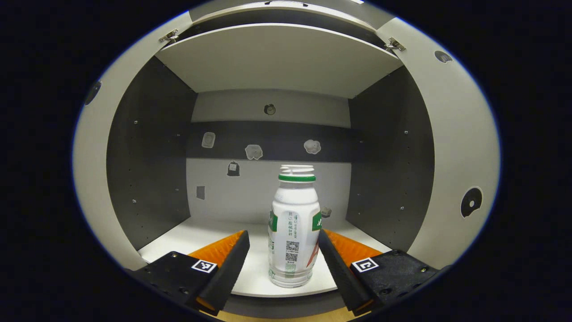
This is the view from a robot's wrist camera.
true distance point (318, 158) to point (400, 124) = 9.3 in
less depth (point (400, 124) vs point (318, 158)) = point (400, 124)
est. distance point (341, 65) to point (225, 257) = 15.6 in
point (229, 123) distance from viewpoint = 14.1 in
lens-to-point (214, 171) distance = 13.9 in
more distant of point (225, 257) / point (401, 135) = point (401, 135)
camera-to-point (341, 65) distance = 8.8 in
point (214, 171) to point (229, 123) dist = 6.1 in
